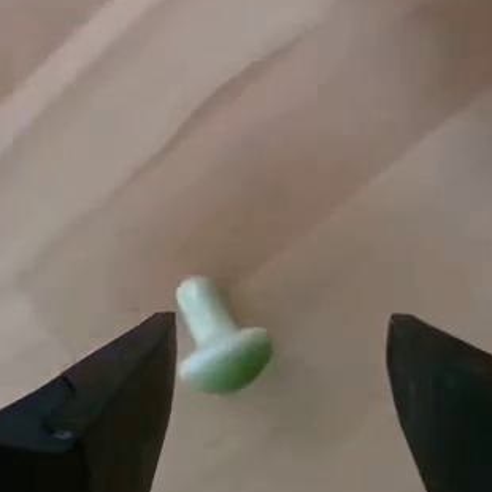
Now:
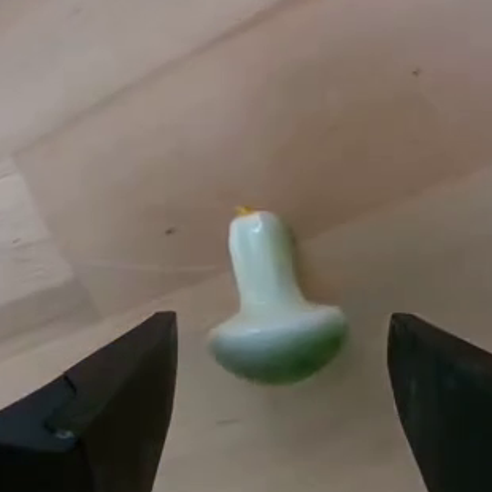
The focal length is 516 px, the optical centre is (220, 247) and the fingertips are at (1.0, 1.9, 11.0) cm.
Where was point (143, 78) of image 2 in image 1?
[95, 208]
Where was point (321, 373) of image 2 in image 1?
[258, 380]
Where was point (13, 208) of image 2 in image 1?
[21, 323]
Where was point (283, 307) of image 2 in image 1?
[221, 336]
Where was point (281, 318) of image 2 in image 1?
[220, 343]
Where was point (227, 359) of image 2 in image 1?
[191, 382]
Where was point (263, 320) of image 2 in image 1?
[208, 348]
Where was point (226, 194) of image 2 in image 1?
[170, 271]
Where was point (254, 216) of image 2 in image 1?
[191, 280]
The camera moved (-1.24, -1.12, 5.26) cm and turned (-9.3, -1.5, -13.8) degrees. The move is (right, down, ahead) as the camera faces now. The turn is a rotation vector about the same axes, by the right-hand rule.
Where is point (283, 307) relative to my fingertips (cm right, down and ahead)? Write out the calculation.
Match in image 1: (221, 336)
Lens distortion: small
Corrected for the turn = (221, 336) rotated by (9.3, 1.5, 13.8) degrees = (223, 251)
Parallax in x = 223 - 283 = -60 px
Pixels from centre = 223 - 220 = 3 px
Depth = (focal length × move right - pixels from centre × move ahead) / parallax = (516 × (-1.24) - 3 × 5.26) / (-60) = (-639.84 - 15.78) / (-60) = -655.62 / (-60) = 10.9 cm
Right of the camera = (x - centre x) × depth / focal length = (283 - 220) × 10.9 / 516 = 1.3 cm
Down from the camera = (y - centre y) × depth / focal length = (307 - 247) × 10.9 / 516 = 1.3 cm
Offset = (right, down, depth) - fingertips = (1.3, 1.3, 10.9) - (1.0, 1.9, 11.0) = (0.3, -0.6, -0.1) cm
Would the fingertips close on that exact spot? yes
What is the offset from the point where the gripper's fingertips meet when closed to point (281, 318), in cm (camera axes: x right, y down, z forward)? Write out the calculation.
Match in image 1: (220, 343)
Lens distortion: small
Corrected for the turn = (220, 343) rotated by (9.3, 1.5, 13.8) degrees = (221, 258)
Parallax in x = 221 - 281 = -60 px
Pixels from centre = 221 - 220 = 1 px
Depth = (focal length × move right - pixels from centre × move ahead) / parallax = (516 × (-1.24) - 1 × 5.26) / (-60) = (-639.84 - 5.26) / (-60) = -645.1 / (-60) = 10.8 cm
Right of the camera = (x - centre x) × depth / focal length = (281 - 220) × 10.8 / 516 = 1.3 cm
Down from the camera = (y - centre y) × depth / focal length = (318 - 247) × 10.8 / 516 = 1.5 cm
Offset = (right, down, depth) - fingertips = (1.3, 1.5, 10.8) - (1.0, 1.9, 11.0) = (0.3, -0.4, -0.2) cm
Would the fingertips close on that exact spot? yes
